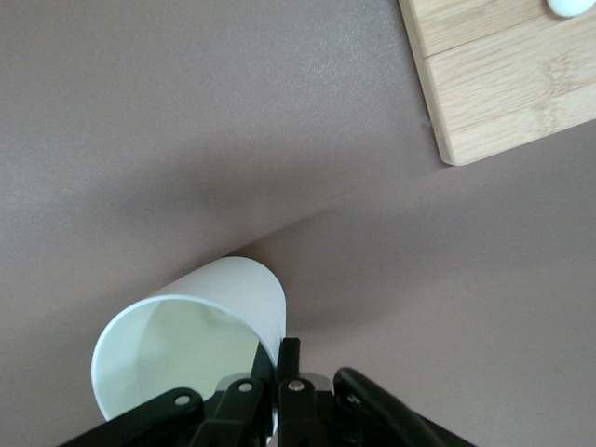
Q: How much distance separates the camera from pixel column 237, row 374? (Unit: mm)
A: 135
Q: Give me the depth of pixel column 362, row 152. (Unit: mm)
A: 194
Q: Work out how far pixel column 415, row 162 is from the camera's viewpoint. (Unit: mm)
A: 196
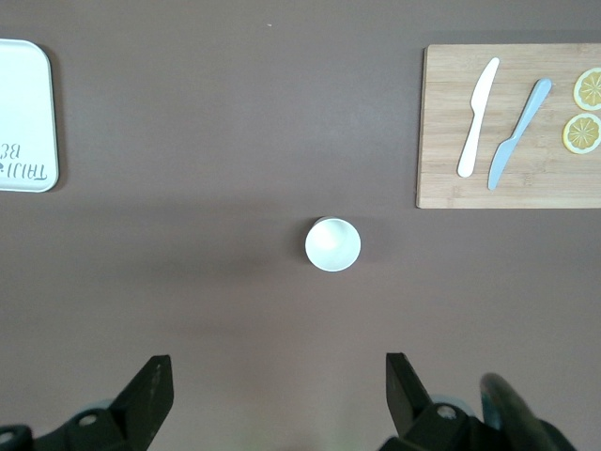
Q: How much distance separates the camera from pixel column 447, row 101? (Unit: mm)
A: 535
Q: Give me the depth of pixel column 565, row 400. (Unit: mm)
A: 649
Q: Work out how far pixel column 349, row 325 is from the camera's viewpoint. (Unit: mm)
A: 621
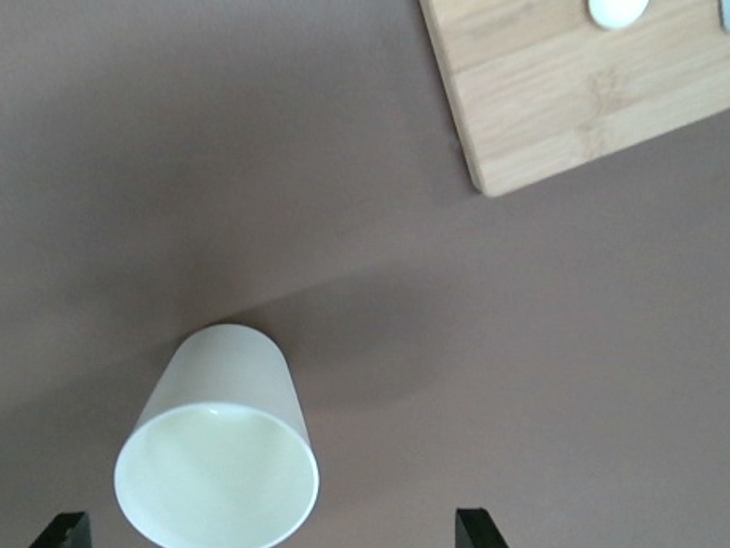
Q: How much distance separates the camera from pixel column 420, row 441? (Unit: mm)
A: 333
Q: Give me the depth of pixel column 202, row 221. (Unit: mm)
A: 269
Q: Work out how far pixel column 173, row 205 is from the camera's viewpoint. (Unit: mm)
A: 264
